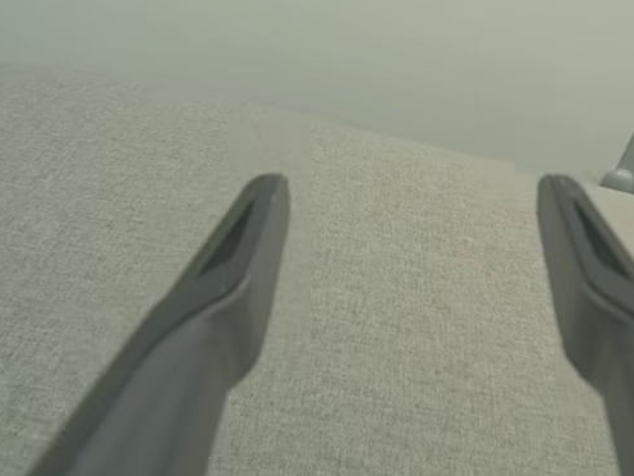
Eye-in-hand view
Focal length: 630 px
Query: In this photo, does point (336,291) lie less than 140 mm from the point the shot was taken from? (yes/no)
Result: No
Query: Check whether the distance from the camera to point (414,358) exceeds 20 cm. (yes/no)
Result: Yes
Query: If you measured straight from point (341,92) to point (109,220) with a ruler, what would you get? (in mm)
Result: 474 mm
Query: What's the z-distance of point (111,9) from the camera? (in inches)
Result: 28.2 in
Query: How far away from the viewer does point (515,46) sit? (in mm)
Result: 669 mm
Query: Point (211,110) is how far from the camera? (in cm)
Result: 42.1 cm
